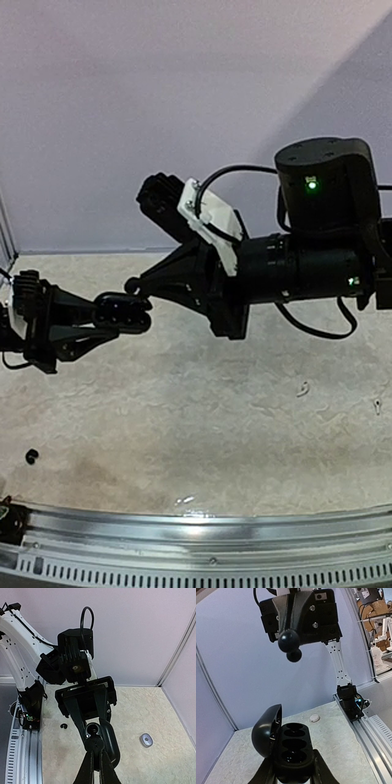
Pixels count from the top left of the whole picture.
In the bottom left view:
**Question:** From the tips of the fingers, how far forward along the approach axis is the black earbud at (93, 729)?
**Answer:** 4.8 centimetres

